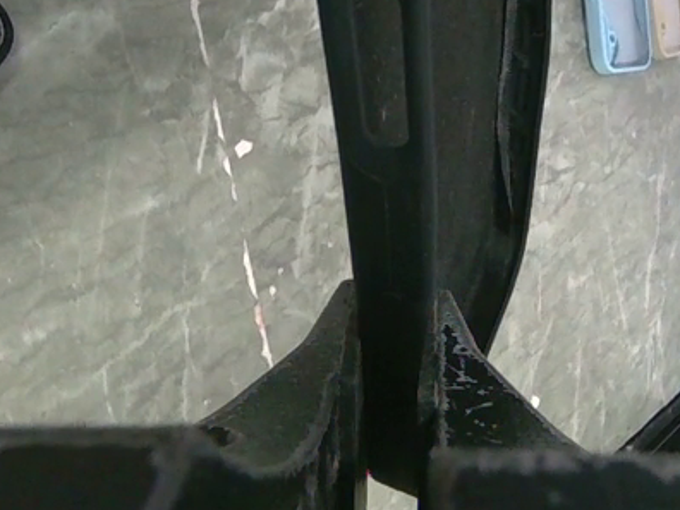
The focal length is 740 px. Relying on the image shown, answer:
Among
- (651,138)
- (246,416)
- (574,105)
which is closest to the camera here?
(246,416)

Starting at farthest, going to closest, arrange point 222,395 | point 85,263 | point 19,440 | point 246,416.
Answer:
1. point 222,395
2. point 85,263
3. point 246,416
4. point 19,440

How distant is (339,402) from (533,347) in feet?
1.218

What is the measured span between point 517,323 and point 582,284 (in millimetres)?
76

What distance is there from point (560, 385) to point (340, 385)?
0.398 m

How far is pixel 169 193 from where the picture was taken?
0.289 meters

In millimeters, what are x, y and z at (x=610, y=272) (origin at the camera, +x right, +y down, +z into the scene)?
(190, 12, 501)

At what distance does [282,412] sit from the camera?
0.086 m

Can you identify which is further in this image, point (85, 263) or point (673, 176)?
point (673, 176)

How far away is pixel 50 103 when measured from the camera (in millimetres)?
261

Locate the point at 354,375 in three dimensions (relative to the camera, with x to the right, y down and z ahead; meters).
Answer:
(0.002, 0.016, 0.102)

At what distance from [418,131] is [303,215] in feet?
0.823

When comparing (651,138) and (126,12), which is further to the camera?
(651,138)

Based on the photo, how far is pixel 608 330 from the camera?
0.499 metres

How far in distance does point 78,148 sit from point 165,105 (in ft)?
0.123

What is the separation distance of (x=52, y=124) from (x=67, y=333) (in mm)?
71

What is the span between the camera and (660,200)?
55.0 cm

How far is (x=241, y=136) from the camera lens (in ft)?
1.013

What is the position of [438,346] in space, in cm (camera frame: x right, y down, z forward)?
(1.4, 1.3, 10.6)

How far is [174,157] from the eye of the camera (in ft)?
0.952

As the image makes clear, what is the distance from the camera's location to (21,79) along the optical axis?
255 mm

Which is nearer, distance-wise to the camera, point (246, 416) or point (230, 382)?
point (246, 416)

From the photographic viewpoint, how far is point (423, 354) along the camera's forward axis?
105mm
